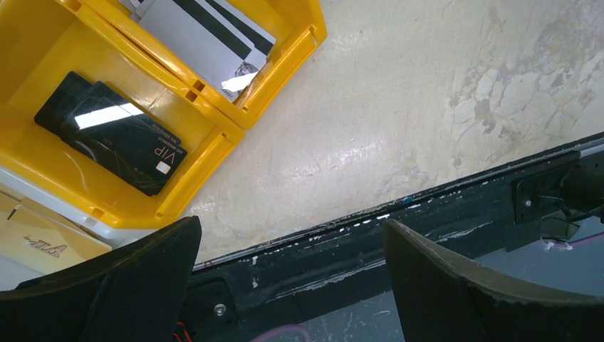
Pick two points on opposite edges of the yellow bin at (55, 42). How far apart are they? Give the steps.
Real size ≈ 12.0 cm
Edges: (33, 184), (139, 45)
Apparent size = √((139 - 33)² + (184 - 45)²) = 175 px
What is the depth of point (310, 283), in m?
0.38
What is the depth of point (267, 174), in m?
0.34
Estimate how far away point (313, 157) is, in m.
0.35
